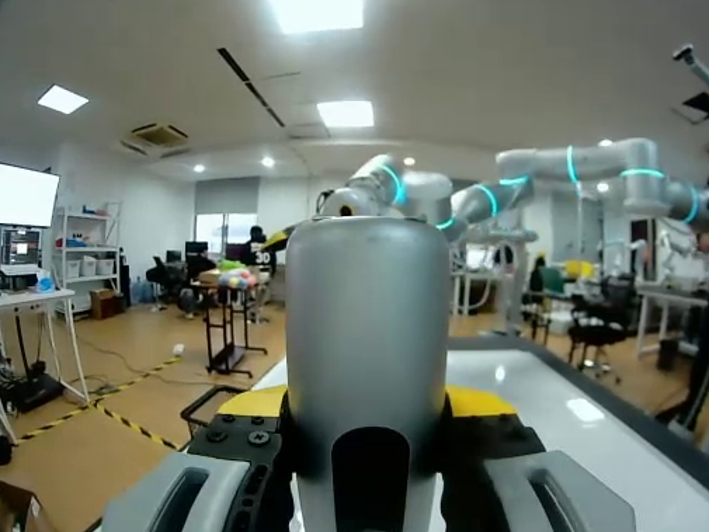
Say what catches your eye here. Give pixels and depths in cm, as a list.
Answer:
- probe (365, 320): 7.3 cm

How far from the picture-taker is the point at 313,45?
6.122 ft

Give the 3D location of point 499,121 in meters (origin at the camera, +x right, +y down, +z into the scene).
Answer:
(1.680, -1.705, 2.901)

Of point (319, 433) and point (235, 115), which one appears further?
point (235, 115)

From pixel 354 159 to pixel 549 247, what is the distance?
3.594 meters

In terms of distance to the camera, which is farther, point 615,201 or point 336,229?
point 615,201

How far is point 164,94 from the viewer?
7.337 ft

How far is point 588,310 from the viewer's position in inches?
65.19

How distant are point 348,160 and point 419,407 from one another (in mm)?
4805

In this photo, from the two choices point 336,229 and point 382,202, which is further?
point 382,202

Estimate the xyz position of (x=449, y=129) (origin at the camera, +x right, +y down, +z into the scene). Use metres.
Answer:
(1.185, -1.718, 3.331)

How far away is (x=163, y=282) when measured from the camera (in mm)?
4243

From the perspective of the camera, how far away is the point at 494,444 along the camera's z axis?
6.0 centimetres

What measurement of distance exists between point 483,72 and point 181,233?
18.532 feet

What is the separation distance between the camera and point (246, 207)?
202.70 inches

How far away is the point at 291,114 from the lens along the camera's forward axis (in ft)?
10.291

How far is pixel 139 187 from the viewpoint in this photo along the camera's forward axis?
13.313ft

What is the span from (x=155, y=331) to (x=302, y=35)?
3401mm
